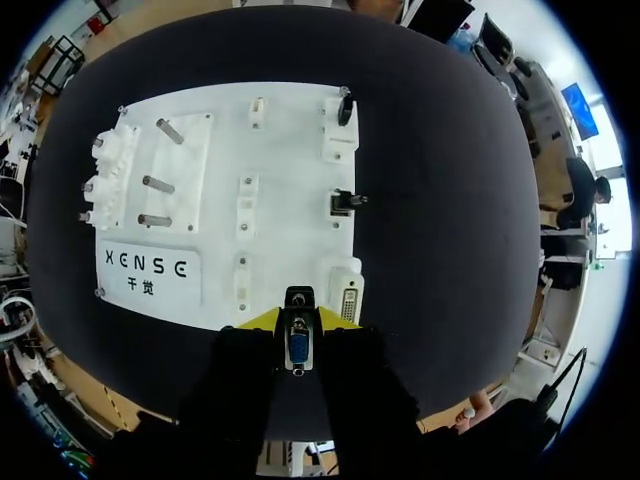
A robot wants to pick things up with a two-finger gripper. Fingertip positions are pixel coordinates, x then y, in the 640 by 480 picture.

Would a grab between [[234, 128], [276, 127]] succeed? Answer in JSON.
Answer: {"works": false, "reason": "slips"}

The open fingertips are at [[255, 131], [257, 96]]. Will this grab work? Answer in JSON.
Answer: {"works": true}

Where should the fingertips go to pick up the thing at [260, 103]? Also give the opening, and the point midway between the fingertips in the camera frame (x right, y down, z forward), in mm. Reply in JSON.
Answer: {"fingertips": [[238, 114], [275, 113]], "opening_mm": 37, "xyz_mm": [-50, -116, 177]}

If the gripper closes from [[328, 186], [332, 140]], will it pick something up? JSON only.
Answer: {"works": false, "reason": "misses"}

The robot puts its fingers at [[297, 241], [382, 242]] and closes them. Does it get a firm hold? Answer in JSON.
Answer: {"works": false, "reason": "misses"}

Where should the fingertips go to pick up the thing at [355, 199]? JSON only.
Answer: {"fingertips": [[340, 234], [341, 184]]}

